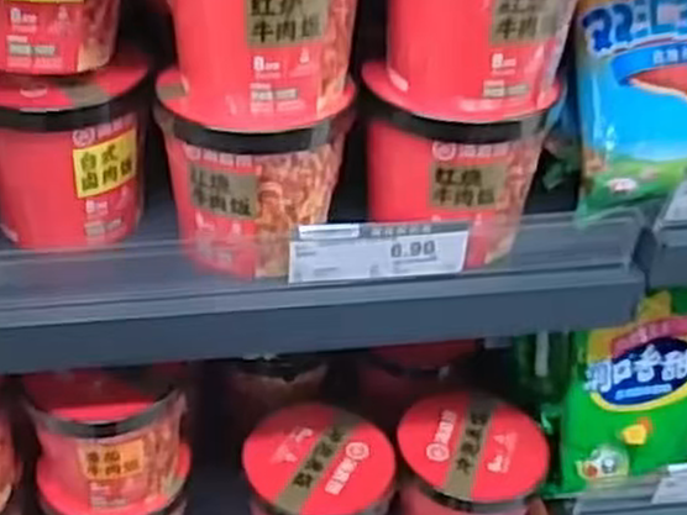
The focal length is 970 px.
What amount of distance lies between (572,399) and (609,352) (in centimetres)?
4.3

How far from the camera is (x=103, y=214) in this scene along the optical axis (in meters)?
0.564

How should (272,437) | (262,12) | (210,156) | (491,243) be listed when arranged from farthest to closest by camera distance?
1. (272,437)
2. (491,243)
3. (210,156)
4. (262,12)

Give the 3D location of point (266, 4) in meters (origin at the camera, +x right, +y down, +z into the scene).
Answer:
(-0.037, -0.122, 0.465)

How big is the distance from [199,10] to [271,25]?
0.151 ft

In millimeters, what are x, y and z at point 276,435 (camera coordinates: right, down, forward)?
(-51, 135, 737)

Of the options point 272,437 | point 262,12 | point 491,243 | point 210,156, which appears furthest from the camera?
point 272,437

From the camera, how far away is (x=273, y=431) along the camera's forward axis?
74.0 cm

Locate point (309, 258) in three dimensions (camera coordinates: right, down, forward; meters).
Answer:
(-0.019, 0.001, 0.540)

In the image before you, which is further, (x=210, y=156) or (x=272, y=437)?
(x=272, y=437)

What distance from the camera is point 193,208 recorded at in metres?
0.548

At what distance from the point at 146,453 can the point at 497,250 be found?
0.875 feet

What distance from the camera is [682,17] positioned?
58.8 cm

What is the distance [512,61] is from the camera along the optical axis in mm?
505

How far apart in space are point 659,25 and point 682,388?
27.3cm

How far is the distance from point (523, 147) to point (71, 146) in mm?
249

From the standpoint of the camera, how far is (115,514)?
66.9cm

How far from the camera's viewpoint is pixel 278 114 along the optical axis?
509 mm

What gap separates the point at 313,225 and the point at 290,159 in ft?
0.155

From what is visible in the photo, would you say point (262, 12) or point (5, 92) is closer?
point (262, 12)

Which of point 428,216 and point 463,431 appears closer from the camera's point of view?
point 428,216

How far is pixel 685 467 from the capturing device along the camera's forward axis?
2.401 ft

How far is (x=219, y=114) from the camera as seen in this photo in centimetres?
51.9
